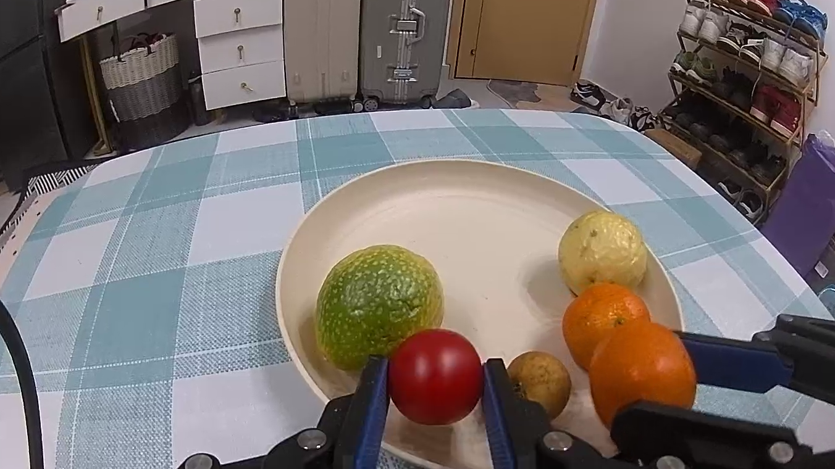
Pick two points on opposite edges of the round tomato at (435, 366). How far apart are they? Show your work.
Real size ≈ 3.0 cm
Endpoints: (435, 328), (435, 424)
Size in pixels = 424 - 328 = 96 px
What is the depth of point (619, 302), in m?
0.150
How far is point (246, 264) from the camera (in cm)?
20.7
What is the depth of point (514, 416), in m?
0.085
